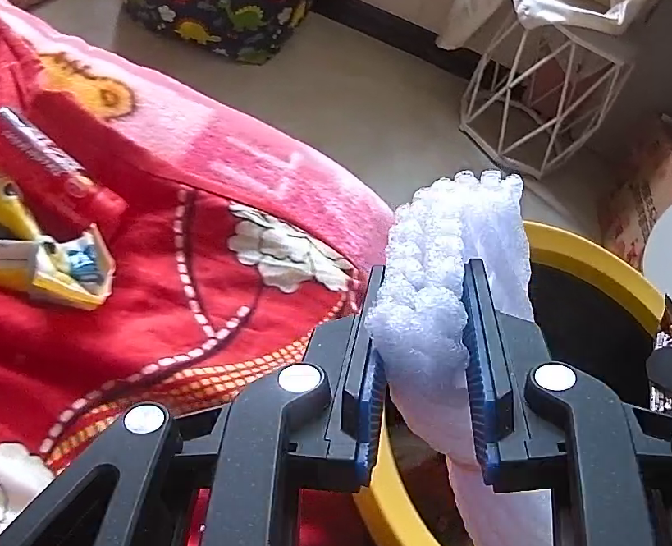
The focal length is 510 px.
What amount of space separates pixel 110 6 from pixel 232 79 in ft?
1.478

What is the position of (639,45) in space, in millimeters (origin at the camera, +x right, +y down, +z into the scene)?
(701, -507, 930)

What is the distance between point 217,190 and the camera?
277mm

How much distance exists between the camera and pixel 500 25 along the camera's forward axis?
1106mm

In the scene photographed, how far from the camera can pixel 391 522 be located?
18.9cm

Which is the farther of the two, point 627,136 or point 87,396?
point 627,136

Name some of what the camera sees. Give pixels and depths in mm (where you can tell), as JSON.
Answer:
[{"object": "yellow wrapper", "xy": [11, 251], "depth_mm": 210}, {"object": "yellow-rimmed black bin", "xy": [592, 251], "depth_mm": 326}, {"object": "white foam net sleeve", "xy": [454, 240]}, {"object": "red wrapper", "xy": [43, 158], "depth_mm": 222}, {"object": "white wire stool", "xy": [537, 99]}]

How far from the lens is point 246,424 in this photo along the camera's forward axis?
0.247 feet

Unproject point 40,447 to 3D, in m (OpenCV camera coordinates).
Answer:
(-0.129, 0.081, 0.184)

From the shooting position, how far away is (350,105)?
119.2 centimetres

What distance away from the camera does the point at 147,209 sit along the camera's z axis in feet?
0.874

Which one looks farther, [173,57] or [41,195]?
[173,57]

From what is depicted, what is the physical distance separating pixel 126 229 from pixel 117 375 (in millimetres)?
89

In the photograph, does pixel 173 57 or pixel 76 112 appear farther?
pixel 173 57

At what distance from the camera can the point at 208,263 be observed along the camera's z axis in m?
0.265

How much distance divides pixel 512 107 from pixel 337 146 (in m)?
0.578

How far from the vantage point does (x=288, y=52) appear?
4.048 feet

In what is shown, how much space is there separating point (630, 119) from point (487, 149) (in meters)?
0.467
